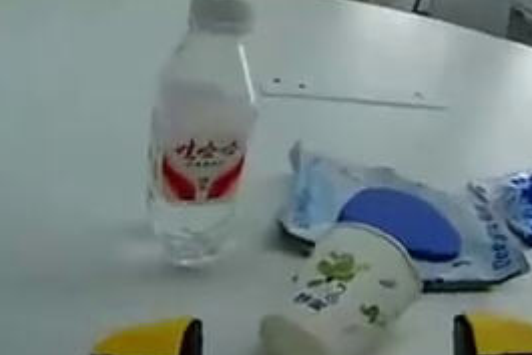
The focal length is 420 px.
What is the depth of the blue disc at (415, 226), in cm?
37.1
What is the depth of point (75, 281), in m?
0.220
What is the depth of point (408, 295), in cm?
23.4
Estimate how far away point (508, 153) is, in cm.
57.2
